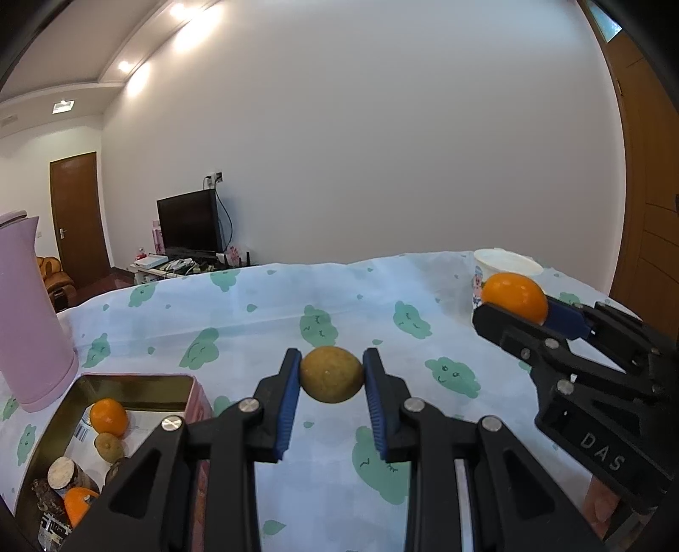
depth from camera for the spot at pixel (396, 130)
103.3 centimetres

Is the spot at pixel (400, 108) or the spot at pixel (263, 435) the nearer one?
the spot at pixel (263, 435)

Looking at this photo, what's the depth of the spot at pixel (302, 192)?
134.9 centimetres

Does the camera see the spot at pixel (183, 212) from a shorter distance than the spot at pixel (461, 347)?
no

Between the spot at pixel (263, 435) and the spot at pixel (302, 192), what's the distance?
141.4 centimetres

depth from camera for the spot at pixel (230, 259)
151.6 centimetres

